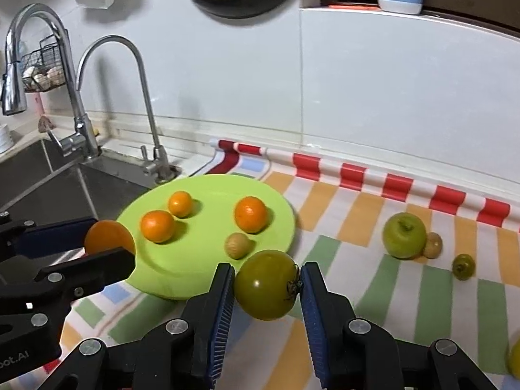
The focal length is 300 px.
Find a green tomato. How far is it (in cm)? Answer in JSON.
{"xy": [266, 280], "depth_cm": 10.8}
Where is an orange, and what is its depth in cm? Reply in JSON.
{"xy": [250, 213], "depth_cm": 32.2}
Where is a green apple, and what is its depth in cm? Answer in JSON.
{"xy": [404, 235], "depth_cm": 27.4}
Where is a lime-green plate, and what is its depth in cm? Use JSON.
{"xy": [179, 267], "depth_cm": 29.5}
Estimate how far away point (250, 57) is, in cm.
40.5
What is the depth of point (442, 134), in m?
0.329
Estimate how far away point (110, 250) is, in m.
0.133
